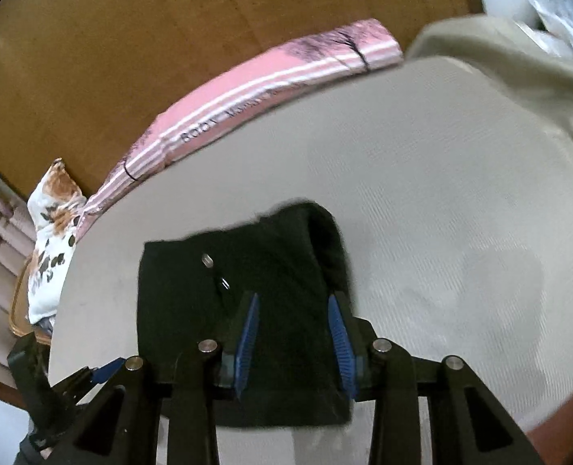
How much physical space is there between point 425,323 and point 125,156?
2.303ft

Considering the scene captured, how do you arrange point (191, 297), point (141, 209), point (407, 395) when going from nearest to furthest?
point (407, 395)
point (191, 297)
point (141, 209)

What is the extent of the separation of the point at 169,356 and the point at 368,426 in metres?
0.200

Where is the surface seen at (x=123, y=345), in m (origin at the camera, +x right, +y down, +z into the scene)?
(-0.246, 0.169, 0.289)

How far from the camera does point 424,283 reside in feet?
0.598

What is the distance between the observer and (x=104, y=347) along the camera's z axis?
308 millimetres

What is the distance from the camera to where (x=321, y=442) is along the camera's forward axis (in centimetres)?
13.8

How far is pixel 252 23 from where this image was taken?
0.425 m

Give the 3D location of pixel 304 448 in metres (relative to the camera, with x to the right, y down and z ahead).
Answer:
(0.013, 0.167, 0.139)

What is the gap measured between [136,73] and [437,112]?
69.4 centimetres

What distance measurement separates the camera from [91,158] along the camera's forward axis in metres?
0.653

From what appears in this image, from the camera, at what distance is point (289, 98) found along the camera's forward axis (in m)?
0.431

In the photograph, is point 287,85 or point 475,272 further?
point 287,85

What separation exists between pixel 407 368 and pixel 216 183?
377 millimetres

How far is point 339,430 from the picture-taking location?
139mm

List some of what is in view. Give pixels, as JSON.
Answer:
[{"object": "beige blanket", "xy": [537, 65]}, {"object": "pants", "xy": [253, 291]}, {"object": "floral pillow", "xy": [51, 219]}]

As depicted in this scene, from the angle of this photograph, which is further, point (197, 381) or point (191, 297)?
point (191, 297)

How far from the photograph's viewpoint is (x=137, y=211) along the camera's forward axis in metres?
0.479
